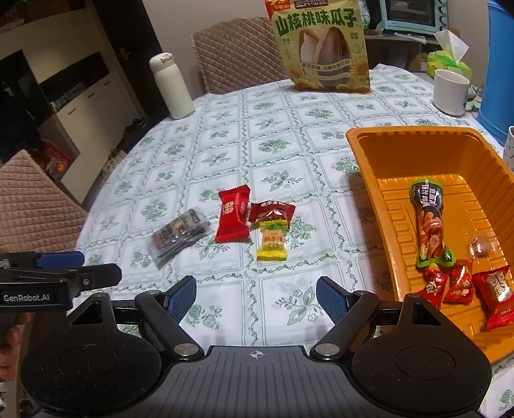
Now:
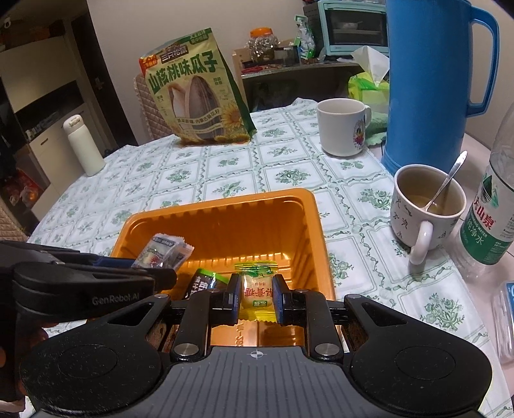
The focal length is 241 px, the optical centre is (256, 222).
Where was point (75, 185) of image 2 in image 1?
[157, 129]
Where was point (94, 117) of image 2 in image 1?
[121, 88]
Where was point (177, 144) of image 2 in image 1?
[290, 89]
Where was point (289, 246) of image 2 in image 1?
[463, 169]
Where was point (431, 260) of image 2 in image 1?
out of view
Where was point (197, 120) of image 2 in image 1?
[325, 67]
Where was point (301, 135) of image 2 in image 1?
[411, 94]
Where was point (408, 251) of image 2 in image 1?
out of view
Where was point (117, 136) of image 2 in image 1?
[146, 107]
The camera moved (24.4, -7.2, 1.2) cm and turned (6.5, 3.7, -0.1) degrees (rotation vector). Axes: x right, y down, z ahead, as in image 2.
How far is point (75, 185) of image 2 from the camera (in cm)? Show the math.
In image 1: (157, 129)
Lens distortion: too large to triangulate
Estimated depth ≈ 56.6 cm
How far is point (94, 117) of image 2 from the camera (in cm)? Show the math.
In image 1: (121, 88)
Lens distortion: too large to triangulate
Estimated depth ≈ 238.7 cm
